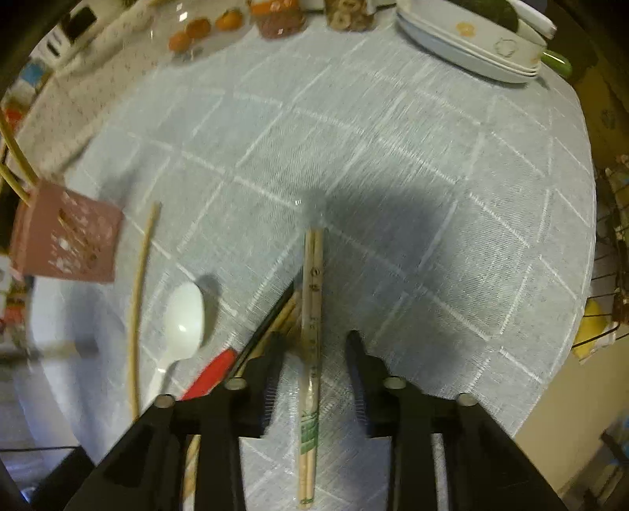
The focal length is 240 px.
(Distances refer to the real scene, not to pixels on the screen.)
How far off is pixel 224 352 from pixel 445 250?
0.475 ft

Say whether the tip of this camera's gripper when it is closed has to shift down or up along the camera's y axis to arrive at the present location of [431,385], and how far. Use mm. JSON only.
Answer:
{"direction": "down", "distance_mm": 27}

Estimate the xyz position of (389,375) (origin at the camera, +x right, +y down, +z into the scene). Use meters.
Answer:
(0.029, 0.039, 0.087)

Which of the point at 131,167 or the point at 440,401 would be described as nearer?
the point at 440,401

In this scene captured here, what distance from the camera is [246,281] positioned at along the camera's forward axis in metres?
0.141

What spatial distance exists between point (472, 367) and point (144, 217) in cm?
26.3

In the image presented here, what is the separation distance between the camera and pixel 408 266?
130 mm

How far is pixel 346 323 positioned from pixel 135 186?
0.218m

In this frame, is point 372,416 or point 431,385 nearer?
point 372,416

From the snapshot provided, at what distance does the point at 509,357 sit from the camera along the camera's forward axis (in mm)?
113

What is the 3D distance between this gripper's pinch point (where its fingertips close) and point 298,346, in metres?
0.011

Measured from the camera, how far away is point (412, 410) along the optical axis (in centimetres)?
6.4

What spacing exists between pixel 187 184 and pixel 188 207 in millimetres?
21

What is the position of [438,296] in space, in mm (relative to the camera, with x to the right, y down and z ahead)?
(70, 12, 125)

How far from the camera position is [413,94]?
0.464 feet

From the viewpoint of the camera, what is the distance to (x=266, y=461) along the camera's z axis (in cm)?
12.5

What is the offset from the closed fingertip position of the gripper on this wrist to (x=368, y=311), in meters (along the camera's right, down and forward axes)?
(0.028, -0.017, 0.001)

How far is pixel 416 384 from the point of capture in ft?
0.395

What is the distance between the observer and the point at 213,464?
44 mm

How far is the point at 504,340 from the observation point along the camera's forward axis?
115 mm

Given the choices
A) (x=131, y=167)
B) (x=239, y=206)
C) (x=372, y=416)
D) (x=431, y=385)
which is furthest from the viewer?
(x=131, y=167)

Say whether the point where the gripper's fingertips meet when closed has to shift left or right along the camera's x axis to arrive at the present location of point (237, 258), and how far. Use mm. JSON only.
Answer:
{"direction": "left", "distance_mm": 49}

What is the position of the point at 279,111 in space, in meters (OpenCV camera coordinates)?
(-0.028, -0.127, 0.154)

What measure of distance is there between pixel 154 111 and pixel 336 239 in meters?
0.265

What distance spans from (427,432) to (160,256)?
188 mm

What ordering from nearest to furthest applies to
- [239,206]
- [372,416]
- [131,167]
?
[372,416]
[239,206]
[131,167]
